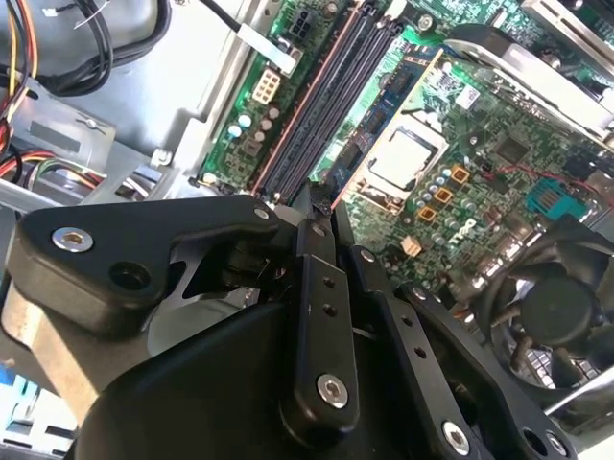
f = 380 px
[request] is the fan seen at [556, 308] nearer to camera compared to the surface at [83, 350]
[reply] no
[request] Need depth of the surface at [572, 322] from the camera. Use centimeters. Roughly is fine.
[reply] around 21 centimeters
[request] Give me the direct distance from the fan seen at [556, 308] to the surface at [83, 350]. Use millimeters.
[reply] around 245 millimeters
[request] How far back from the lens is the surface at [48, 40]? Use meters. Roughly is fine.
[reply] around 0.24 meters
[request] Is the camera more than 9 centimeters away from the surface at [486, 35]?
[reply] yes
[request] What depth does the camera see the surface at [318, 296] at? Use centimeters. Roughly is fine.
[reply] around 9 centimeters
